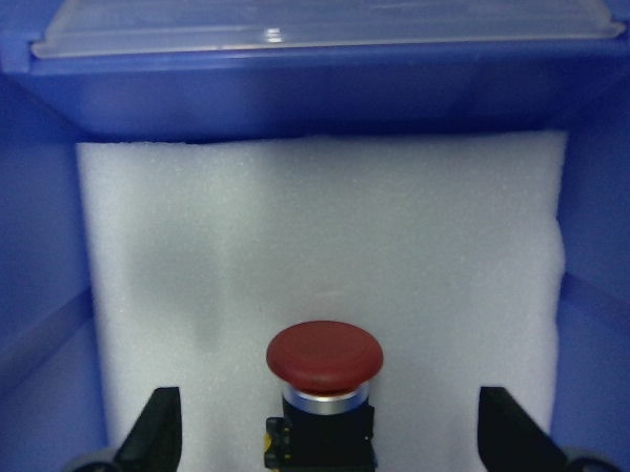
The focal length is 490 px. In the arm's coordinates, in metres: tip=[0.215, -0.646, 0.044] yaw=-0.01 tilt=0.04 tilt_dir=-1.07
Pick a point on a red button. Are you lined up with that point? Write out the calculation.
Red button: at (325, 360)
Spot straight below the gripper: (334, 396)
Error right in the picture ≈ -0.002 m
Error up in the picture ≈ 0.014 m
Picture right, in the arm's axes = (cos(yaw), sin(yaw)) = (cos(-0.01), sin(-0.01)) = (1.000, -0.010)
Picture up, in the arm's axes = (-sin(yaw), cos(yaw)) = (0.010, 1.000)
Move = error right × picture right + error up × picture up = -0.002 × (1.000, -0.010) + 0.014 × (0.010, 1.000) = (-0.002, 0.014) m
Goal = tip + move = (0.215, -0.646) + (-0.002, 0.014) = (0.213, -0.632) m
Distance to move = √((-0.002)² + 0.014²) = 0.014 m
Lined up (within 0.02 m)? 0.014 < 0.02, so yes
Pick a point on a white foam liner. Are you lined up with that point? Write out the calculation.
White foam liner: at (325, 221)
Spot straight below the gripper: (334, 396)
Error right in the picture ≈ 0.000 m
Error up in the picture ≈ 0.055 m
Picture right, in the arm's axes = (cos(yaw), sin(yaw)) = (cos(-0.01), sin(-0.01)) = (1.000, -0.010)
Picture up, in the arm's axes = (-sin(yaw), cos(yaw)) = (0.010, 1.000)
Move = error right × picture right + error up × picture up = 0.000 × (1.000, -0.010) + 0.055 × (0.010, 1.000) = (0.001, 0.055) m
Goal = tip + move = (0.215, -0.646) + (0.001, 0.055) = (0.216, -0.591) m
Distance to move = √(0.001² + 0.055²) = 0.055 m
Lined up (within 0.02 m)? 0.055 ≥ 0.02, so no
